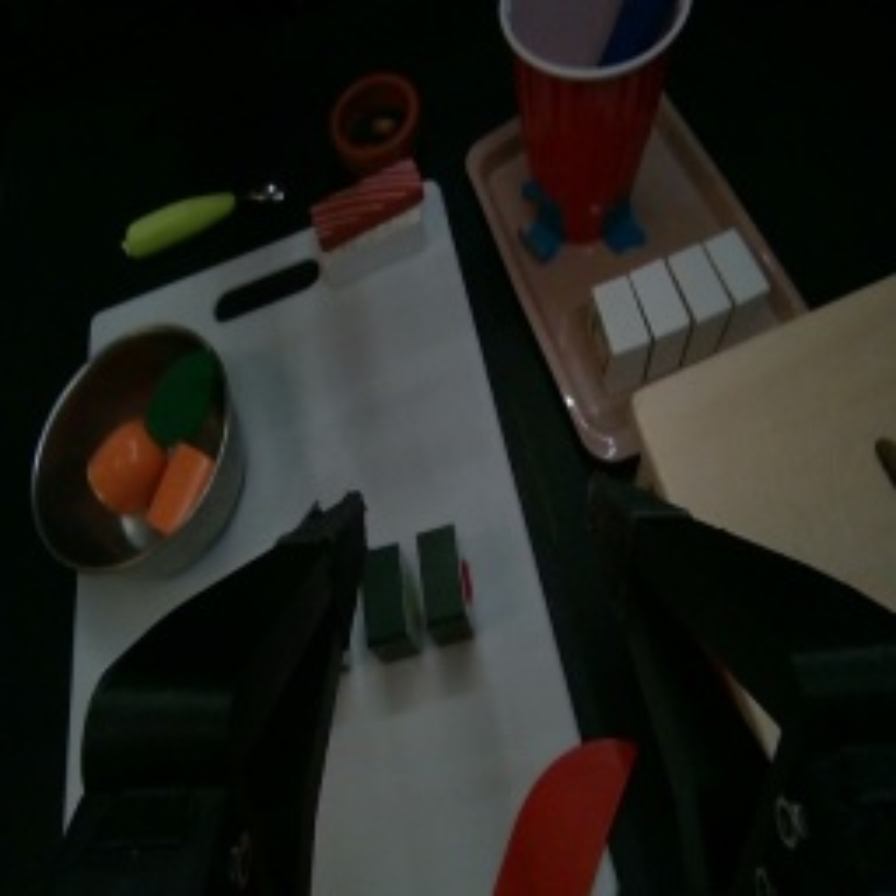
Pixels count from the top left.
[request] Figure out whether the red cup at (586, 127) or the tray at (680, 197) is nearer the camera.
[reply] The red cup.
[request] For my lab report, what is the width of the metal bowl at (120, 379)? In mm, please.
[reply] 118 millimeters.
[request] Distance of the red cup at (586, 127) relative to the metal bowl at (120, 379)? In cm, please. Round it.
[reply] 31 centimeters.
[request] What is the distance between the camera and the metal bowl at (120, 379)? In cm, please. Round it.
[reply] 35 centimeters.
